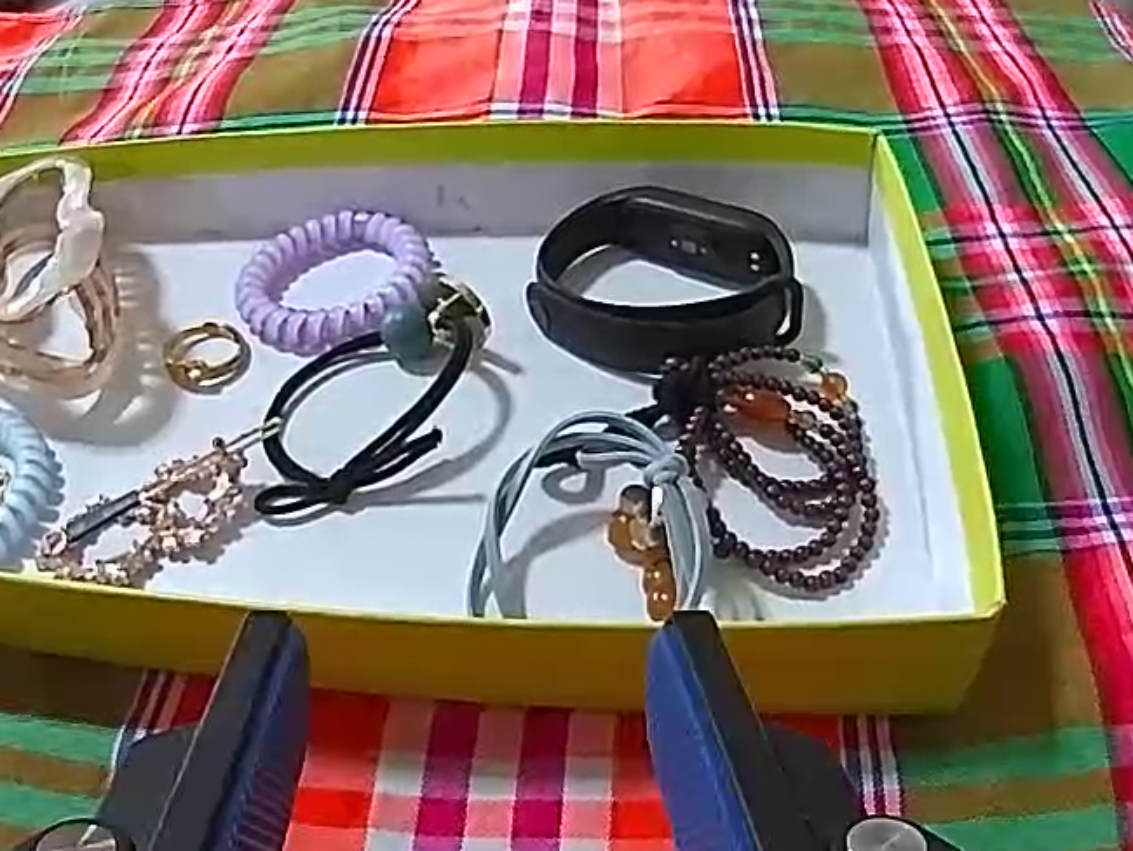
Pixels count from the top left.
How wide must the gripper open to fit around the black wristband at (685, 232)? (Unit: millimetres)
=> 66 mm.
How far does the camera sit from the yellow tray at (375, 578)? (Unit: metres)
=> 0.215 m.
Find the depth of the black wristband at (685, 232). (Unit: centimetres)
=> 26.8 cm.
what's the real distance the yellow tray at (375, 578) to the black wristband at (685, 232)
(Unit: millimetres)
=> 119 mm.
